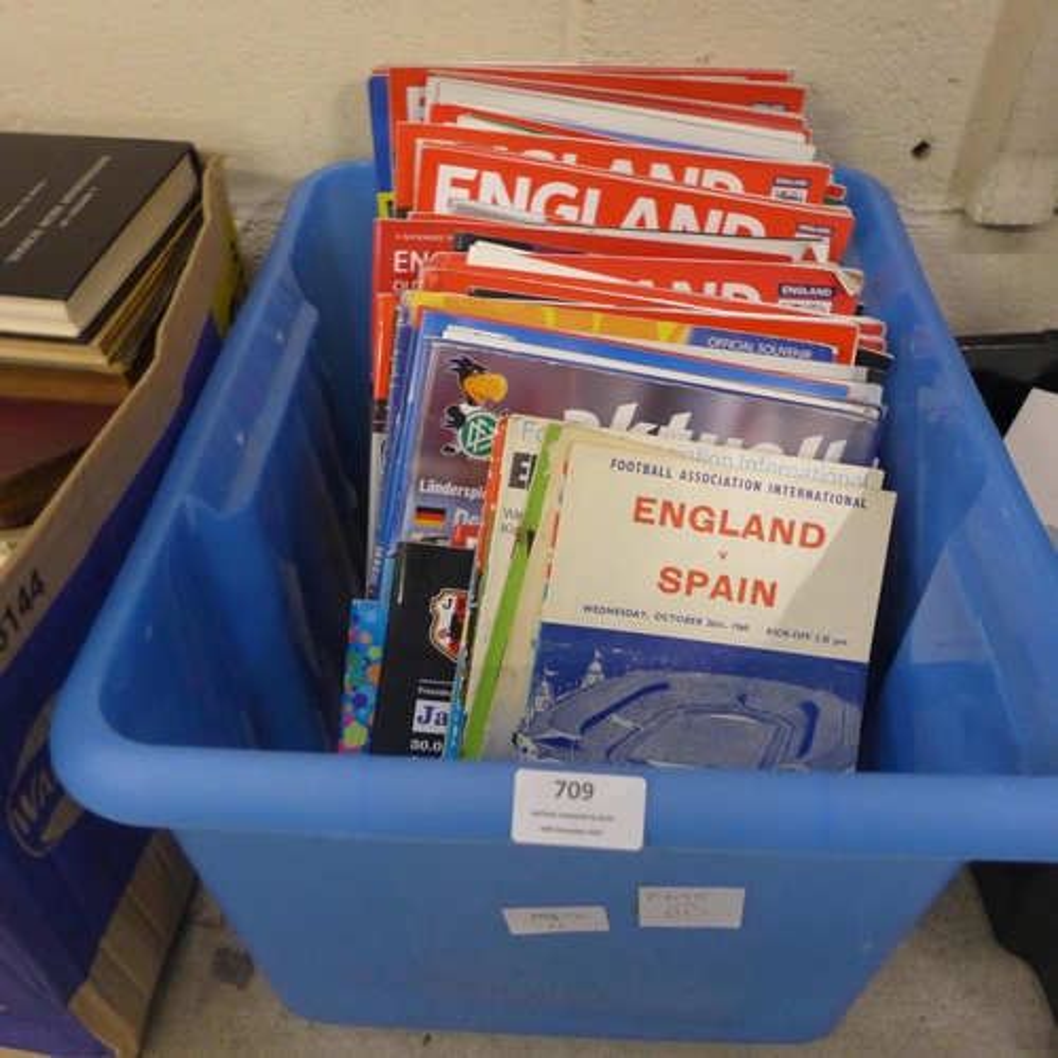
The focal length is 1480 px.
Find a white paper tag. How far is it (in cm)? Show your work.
Location: (578, 809)
Opposite edges: (515, 805), (646, 813)
Span in the image = √((646 - 515)² + (813 - 805)²) = 131 px
True span ≈ 5.0 cm
Depth = focal length × true span / span in the image = 1480 × 5.0 / 131 = 56.5 cm
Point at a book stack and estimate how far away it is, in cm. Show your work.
Location: (621, 422)
Opposite edges: (582, 66), (652, 764)
Span in the image = √((652 - 582)² + (764 - 66)²) = 702 px
True span ≈ 33.0 cm
Depth = focal length × true span / span in the image = 1480 × 33.0 / 702 = 69.6 cm
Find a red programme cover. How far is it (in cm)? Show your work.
Location: (612, 199)
Opposite edges: (422, 170), (849, 229)
Span in the image = √((849 - 422)² + (229 - 170)²) = 431 px
True span ≈ 22.0 cm
Depth = focal length × true span / span in the image = 1480 × 22.0 / 431 = 75.5 cm
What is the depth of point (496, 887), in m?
0.64
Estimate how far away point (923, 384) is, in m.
0.74
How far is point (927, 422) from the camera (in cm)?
73.1
